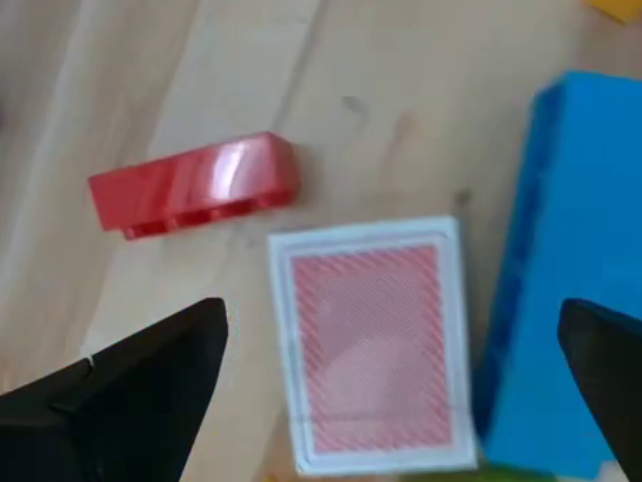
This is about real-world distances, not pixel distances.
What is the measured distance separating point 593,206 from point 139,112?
0.558 feet

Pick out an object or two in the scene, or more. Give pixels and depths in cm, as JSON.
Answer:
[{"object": "red-and-white playing card", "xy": [372, 342], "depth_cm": 16.6}, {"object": "studded blue block", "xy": [603, 253], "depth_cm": 14.0}, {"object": "glossy red block", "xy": [194, 186], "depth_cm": 15.6}]

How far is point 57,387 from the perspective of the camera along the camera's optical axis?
67 millimetres

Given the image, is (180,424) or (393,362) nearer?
(180,424)

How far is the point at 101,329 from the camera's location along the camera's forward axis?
0.654ft

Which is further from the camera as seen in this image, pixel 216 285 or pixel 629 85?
pixel 216 285

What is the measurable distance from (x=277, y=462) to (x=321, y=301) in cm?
7.9

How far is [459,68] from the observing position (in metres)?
0.168

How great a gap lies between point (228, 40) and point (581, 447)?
19.4 centimetres

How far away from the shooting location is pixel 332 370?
168mm

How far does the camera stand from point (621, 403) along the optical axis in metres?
0.081

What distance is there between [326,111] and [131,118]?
7.9cm

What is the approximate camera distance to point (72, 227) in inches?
7.75

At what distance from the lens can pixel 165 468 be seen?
8.2 centimetres

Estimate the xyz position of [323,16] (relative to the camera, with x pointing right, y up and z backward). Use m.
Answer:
(0.001, 0.085, -0.174)

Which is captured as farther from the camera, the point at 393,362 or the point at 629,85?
the point at 393,362

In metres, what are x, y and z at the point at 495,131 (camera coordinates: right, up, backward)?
(0.066, 0.041, -0.168)

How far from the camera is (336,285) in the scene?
16.4 centimetres
